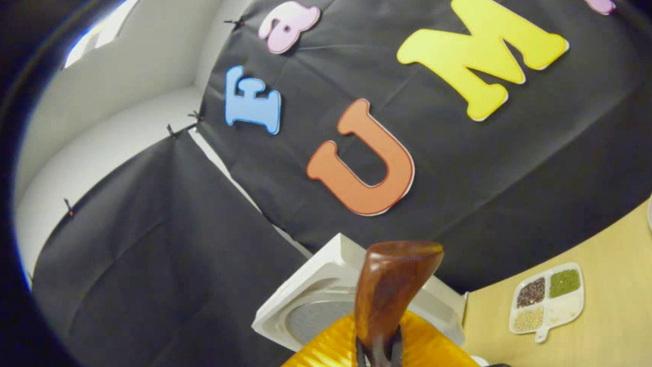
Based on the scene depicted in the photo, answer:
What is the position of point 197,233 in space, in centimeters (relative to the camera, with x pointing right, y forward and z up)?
(-54.5, 88.0, -21.0)

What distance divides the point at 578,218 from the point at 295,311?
610 millimetres

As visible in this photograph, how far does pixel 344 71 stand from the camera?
1.929ft

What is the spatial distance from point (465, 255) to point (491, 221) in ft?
0.392

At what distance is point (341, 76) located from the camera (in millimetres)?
597

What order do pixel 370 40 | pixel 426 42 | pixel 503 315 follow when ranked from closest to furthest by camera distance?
pixel 503 315
pixel 426 42
pixel 370 40

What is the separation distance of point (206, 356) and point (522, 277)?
1.130 meters

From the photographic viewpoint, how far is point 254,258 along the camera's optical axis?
77.6 centimetres

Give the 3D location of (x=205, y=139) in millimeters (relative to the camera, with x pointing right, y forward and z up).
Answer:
(-572, 1019, 248)

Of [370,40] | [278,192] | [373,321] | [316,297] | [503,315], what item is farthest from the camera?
[278,192]

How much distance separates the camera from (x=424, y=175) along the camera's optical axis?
1.746 ft

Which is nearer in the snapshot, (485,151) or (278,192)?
(485,151)

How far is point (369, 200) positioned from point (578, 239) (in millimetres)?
578

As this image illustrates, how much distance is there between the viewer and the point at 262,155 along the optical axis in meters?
0.835

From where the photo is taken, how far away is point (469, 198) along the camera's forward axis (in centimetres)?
47.7

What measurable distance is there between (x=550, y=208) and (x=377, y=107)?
0.498 m

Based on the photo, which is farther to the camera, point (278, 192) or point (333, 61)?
point (278, 192)

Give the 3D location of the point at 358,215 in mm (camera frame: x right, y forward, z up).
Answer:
(89, 654, -100)

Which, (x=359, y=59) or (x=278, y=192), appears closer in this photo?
(x=359, y=59)

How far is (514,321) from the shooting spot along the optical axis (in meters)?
0.282

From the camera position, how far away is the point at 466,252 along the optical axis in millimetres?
490

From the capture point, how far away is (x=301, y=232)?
80.4 centimetres

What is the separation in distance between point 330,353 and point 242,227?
0.774 metres
